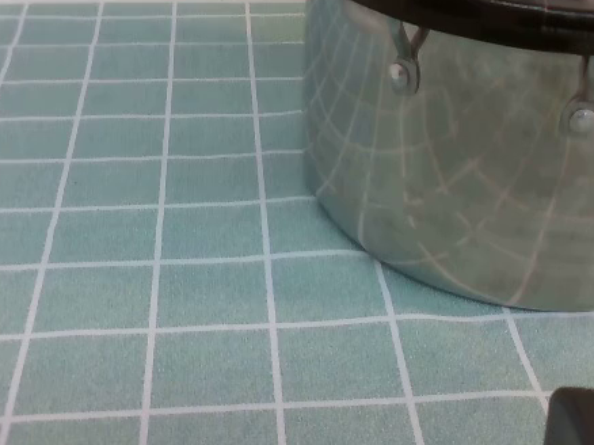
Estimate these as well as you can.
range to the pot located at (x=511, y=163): 30 cm.
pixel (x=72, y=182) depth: 42 cm.
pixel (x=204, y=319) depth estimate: 35 cm.
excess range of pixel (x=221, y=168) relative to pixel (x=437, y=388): 11 cm.
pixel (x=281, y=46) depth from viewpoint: 54 cm.
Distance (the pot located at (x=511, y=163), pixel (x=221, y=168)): 18 cm.
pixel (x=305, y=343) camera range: 34 cm.
